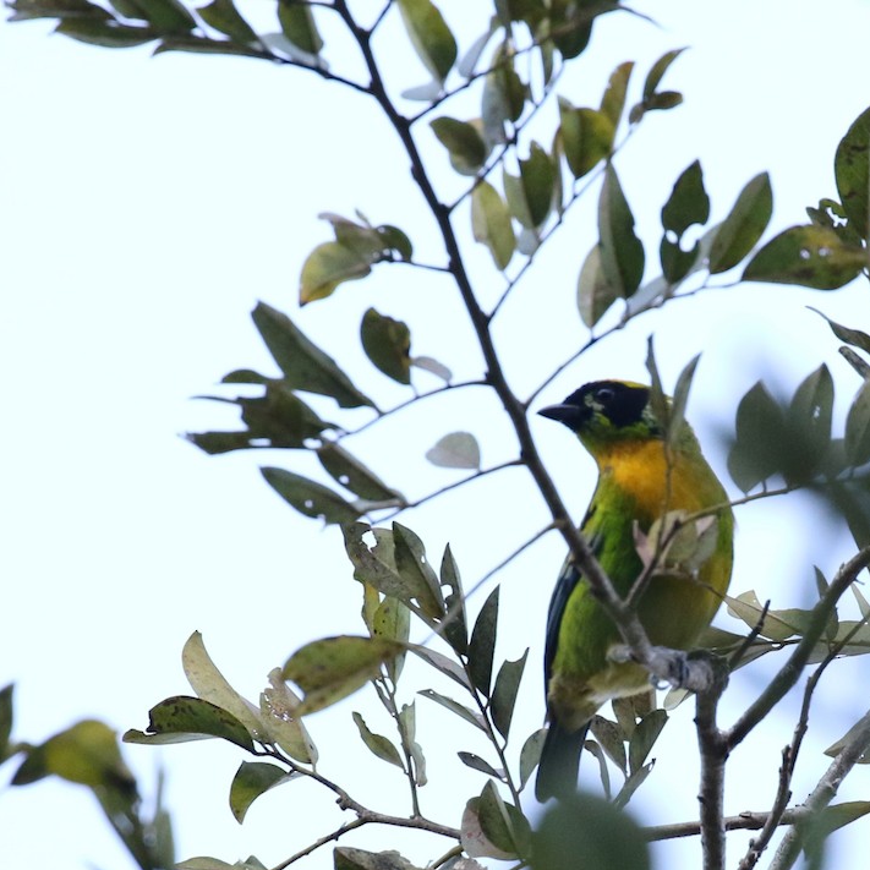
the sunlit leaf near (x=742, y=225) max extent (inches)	1.4
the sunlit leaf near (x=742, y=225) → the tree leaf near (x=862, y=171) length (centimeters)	10.9
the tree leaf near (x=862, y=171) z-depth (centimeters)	85.3
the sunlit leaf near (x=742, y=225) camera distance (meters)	0.763
